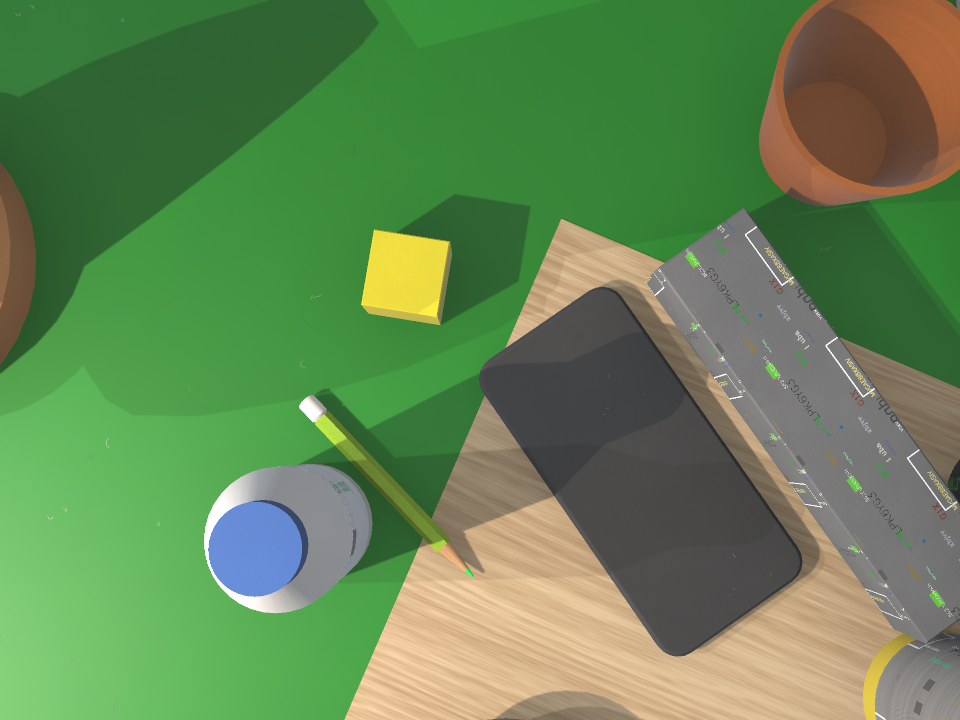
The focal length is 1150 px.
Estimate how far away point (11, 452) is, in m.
0.490
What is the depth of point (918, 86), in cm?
46.5
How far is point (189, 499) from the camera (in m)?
0.489
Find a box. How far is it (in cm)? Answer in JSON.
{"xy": [820, 421], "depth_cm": 45.3}
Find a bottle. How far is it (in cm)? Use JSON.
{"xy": [286, 535], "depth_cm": 36.5}
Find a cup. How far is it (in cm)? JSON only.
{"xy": [865, 101], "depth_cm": 49.7}
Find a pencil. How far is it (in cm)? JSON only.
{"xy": [382, 480], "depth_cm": 48.1}
